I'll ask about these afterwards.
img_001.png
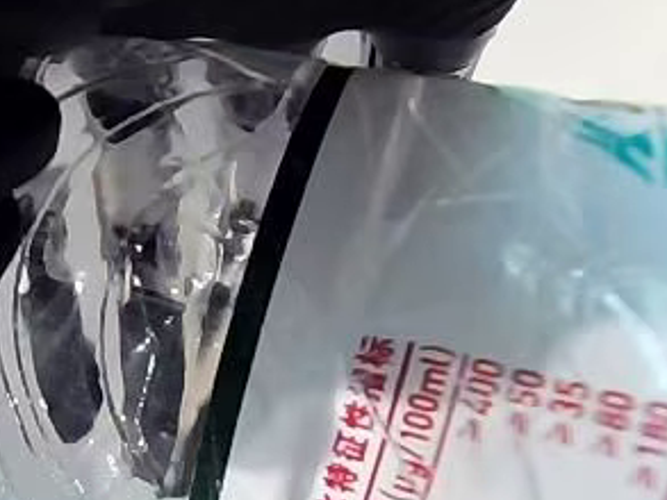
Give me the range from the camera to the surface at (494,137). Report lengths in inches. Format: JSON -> {"answer_in": 3.2}
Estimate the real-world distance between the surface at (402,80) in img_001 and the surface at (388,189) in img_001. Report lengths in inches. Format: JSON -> {"answer_in": 0.6}
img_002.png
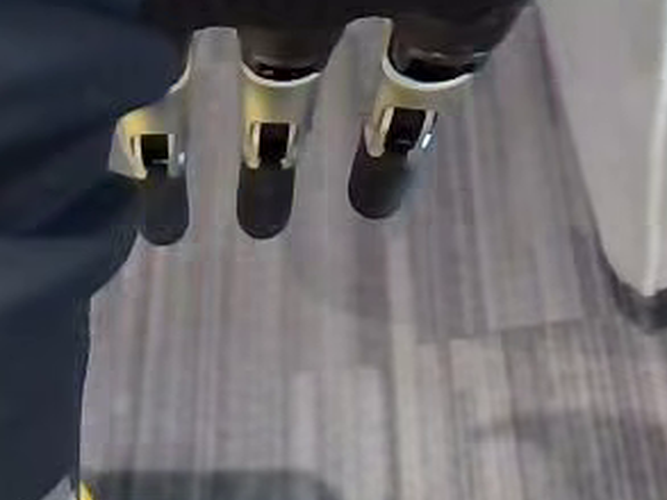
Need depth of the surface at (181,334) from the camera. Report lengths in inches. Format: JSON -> {"answer_in": 29.1}
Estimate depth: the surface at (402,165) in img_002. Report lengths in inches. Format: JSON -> {"answer_in": 7.0}
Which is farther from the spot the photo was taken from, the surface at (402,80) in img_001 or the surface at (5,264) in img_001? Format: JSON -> {"answer": "surface at (402,80) in img_001"}
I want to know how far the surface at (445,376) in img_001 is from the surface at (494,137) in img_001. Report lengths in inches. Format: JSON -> {"answer_in": 1.0}
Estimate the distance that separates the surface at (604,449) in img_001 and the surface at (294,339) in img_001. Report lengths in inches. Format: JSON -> {"answer_in": 1.2}
